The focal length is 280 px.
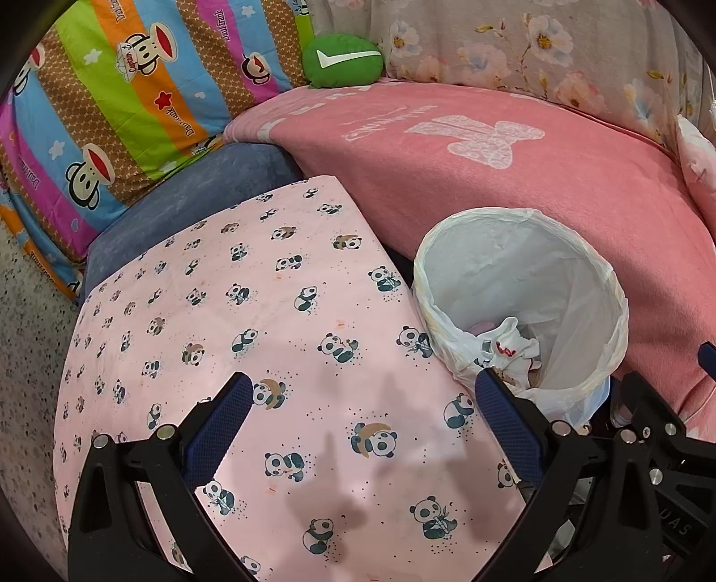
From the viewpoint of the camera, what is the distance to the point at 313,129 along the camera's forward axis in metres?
0.55

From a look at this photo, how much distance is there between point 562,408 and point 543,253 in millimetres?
229

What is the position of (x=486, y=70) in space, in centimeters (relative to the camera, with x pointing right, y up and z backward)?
(42.4, 77.2, -65.0)

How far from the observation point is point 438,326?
22.2 cm

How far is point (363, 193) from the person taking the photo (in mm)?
530

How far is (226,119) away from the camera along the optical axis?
810mm

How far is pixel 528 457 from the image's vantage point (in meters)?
0.06

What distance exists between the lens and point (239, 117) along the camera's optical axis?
2.682ft

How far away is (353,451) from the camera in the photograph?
0.18 m

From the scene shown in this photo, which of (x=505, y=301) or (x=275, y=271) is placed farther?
(x=505, y=301)

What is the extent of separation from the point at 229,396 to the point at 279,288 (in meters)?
0.22

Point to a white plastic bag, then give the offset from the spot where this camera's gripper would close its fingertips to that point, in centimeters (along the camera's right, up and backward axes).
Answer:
[528, 268], offset (23.4, 7.0, -21.3)

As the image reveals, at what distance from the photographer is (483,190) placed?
0.33 m

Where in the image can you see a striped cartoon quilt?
[112, 89]

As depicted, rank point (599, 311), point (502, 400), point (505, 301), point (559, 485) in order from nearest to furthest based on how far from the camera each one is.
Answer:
1. point (559, 485)
2. point (502, 400)
3. point (599, 311)
4. point (505, 301)

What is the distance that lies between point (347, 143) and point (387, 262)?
1.018ft

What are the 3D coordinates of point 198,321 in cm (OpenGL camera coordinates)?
(-20.1, -3.4, -29.0)

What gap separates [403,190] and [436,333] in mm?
304

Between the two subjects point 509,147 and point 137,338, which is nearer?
point 137,338
